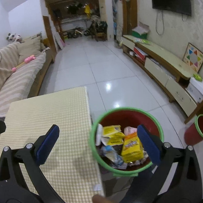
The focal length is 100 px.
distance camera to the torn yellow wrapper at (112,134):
32.8 cm
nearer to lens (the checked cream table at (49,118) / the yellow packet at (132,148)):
the yellow packet
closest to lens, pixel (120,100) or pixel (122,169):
pixel (122,169)
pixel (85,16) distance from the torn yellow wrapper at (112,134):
479.9 cm
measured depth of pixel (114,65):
150.6 cm
